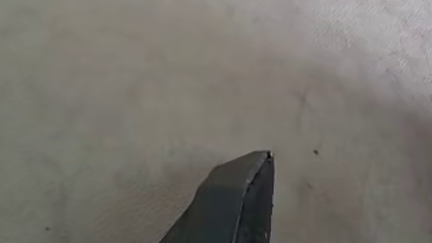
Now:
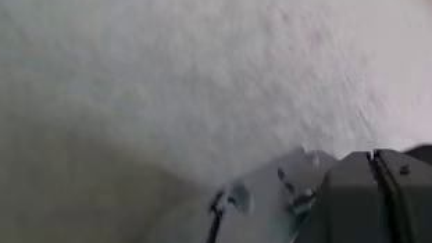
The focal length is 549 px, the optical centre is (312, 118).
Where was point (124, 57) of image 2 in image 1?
out of view
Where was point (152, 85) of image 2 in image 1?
out of view
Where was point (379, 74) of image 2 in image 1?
out of view
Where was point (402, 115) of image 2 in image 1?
out of view
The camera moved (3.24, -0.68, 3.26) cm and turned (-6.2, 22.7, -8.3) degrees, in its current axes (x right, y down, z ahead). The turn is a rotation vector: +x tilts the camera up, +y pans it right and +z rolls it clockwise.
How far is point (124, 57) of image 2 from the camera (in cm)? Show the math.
Match in image 1: out of view, so can't triangulate
Depth ≈ 15.4 cm
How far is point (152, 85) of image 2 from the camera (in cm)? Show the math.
Match in image 1: out of view, so can't triangulate
Depth ≈ 15.9 cm
